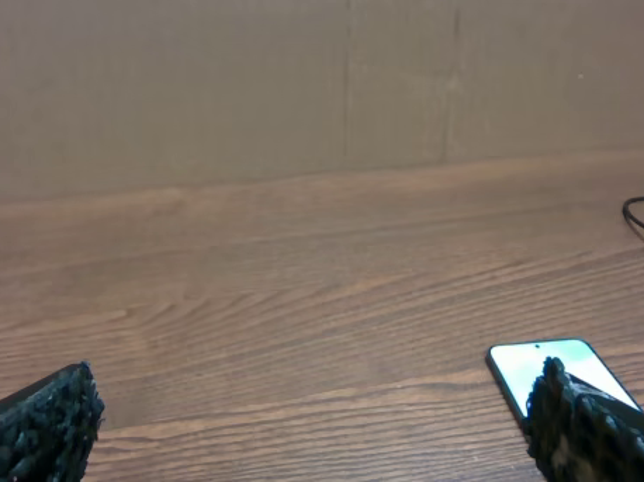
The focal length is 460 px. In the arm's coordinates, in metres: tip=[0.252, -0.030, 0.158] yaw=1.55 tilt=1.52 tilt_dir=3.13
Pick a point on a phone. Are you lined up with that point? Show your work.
Phone: pixel (516, 357)
Spot straight below the gripper: below the image
Error right in the image ≈ 0.135 m
Error up in the image ≈ 0.170 m
Image right, in the arm's axes = (cos(yaw), sin(yaw)) = (cos(1.55), sin(1.55)) = (0.021, 1.000)
Image up, in the arm's axes = (-sin(yaw), cos(yaw)) = (-1.000, 0.021)
Move = error right × image right + error up × image up = 0.135 × (0.021, 1.000) + 0.170 × (-1.000, 0.021) = (-0.167, 0.139) m
Target = tip + move = (0.252, -0.030) + (-0.167, 0.139) = (0.085, 0.109) m
Length of the move = √((-0.167)² + 0.139²) = 0.217 m
Lined up (within 0.02 m)? 0.217 ≥ 0.02, so no
